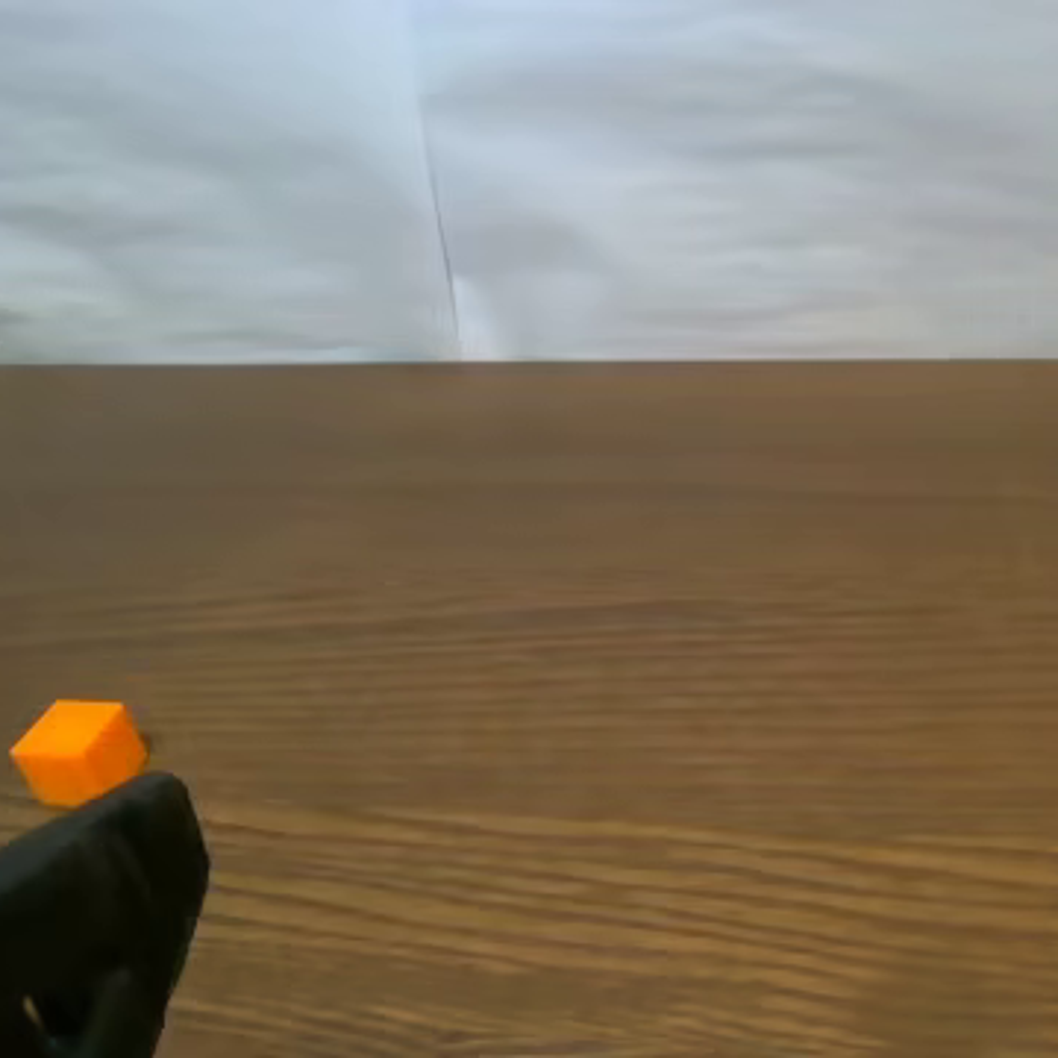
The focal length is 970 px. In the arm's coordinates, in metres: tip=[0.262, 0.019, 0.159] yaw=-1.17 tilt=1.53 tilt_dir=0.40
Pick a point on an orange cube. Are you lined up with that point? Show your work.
Orange cube: pixel (77, 747)
Spot straight below the gripper: below the image
Gap right in the image ~ -0.211 m
Gap up in the image ~ 0.171 m
Image right, in the arm's axes = (cos(yaw), sin(yaw)) = (cos(-1.17), sin(-1.17)) = (0.390, -0.921)
Image up, in the arm's axes = (-sin(yaw), cos(yaw)) = (0.921, 0.390)
Move = gap right * image right + gap up * image up = -0.211 * (0.390, -0.921) + 0.171 * (0.921, 0.390) = (0.075, 0.261) m
Goal = tip + move = (0.262, 0.019) + (0.075, 0.261) = (0.337, 0.280) m
Length of the move = sqrt(0.075**2 + 0.261**2) = 0.272 m
Lined up (within 0.02 m)? 0.272 >= 0.02, so no
